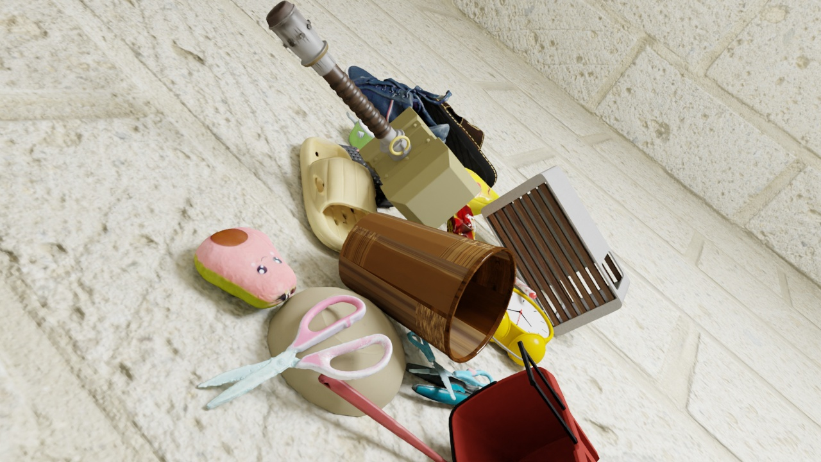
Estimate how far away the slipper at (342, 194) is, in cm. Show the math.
Edge pixels: (323, 138), (337, 251)
Physical size parallel to the image plane ~ 16.2 cm
Size in the image = sqrt((337 - 323)**2 + (251 - 138)**2) = 114 px
Focal length ~ 590 px
Distance from the camera = focal length * physical size / size in the image = 590 * 16.2 / 114 = 83.8 cm
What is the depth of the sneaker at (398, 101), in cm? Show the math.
Edge pixels: (348, 68), (450, 96)
Physical size parallel to the image plane ~ 21.0 cm
Size in the image = sqrt((450 - 348)**2 + (96 - 68)**2) = 106 px
Distance from the camera = focal length * physical size / size in the image = 590 * 21.0 / 106 = 116.9 cm
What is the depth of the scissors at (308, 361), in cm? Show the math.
Edge pixels: (197, 386), (392, 347)
Physical size parallel to the image plane ~ 17.5 cm
Size in the image = sqrt((392 - 197)**2 + (386 - 347)**2) = 199 px
Distance from the camera = focal length * physical size / size in the image = 590 * 17.5 / 199 = 51.9 cm
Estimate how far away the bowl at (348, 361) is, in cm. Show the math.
Edge pixels: (268, 349), (404, 350)
Physical size parallel to the image plane ~ 14.0 cm
Size in the image = sqrt((404 - 268)**2 + (350 - 349)**2) = 136 px
Distance from the camera = focal length * physical size / size in the image = 590 * 14.0 / 136 = 60.7 cm
